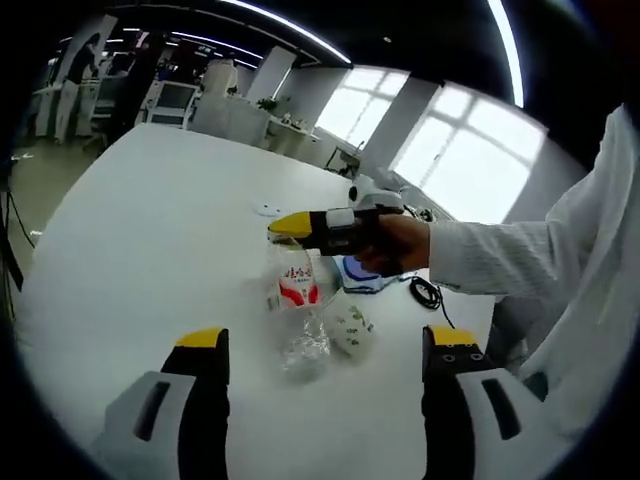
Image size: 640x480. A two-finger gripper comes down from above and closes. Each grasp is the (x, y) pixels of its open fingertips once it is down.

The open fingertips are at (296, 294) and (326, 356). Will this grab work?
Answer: No

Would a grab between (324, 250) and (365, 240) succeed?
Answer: No

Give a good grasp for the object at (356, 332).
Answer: [[330, 222], [350, 270]]

